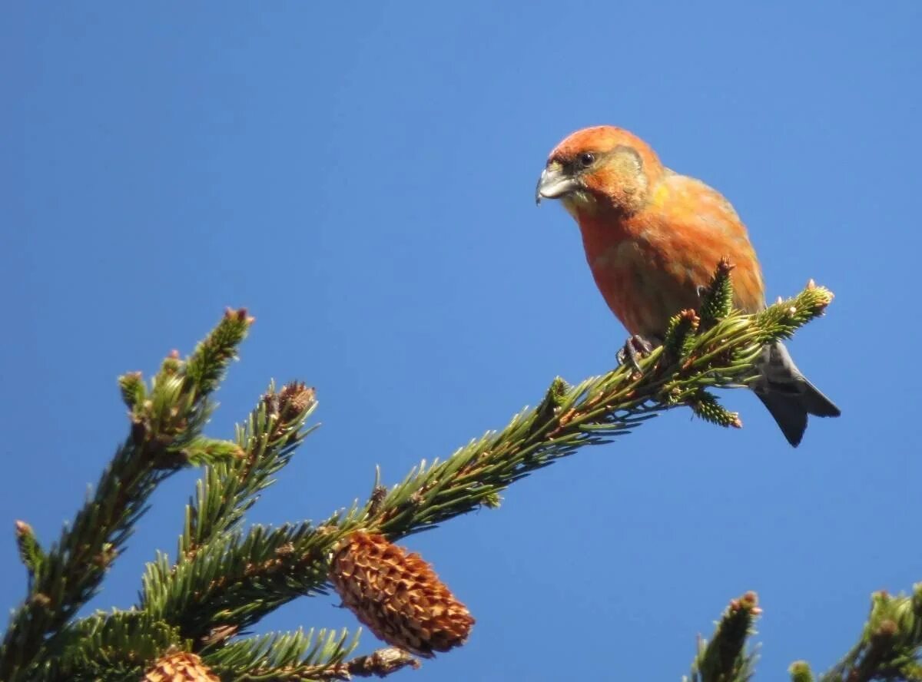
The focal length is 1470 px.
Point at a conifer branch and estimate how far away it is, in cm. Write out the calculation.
Location: (469, 471)
Opposite edges: (141, 604), (828, 300)
Size in pixels = √((828 − 141)² + (604 − 300)²) = 751 px
Real size ≈ 26.2 cm
Distance = focal length × real size / size in pixels = 1470 × 26.2 / 751 = 51.3 cm
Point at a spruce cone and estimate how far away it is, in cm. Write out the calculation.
Location: (398, 595)
Opposite edges: (337, 547), (462, 643)
Size in pixels = √((462 − 337)² + (643 − 547)²) = 158 px
Real size ≈ 5.1 cm
Distance = focal length × real size / size in pixels = 1470 × 5.1 / 158 = 47.4 cm
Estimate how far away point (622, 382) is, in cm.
56.5
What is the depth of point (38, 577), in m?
0.454
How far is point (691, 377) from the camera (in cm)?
57.7
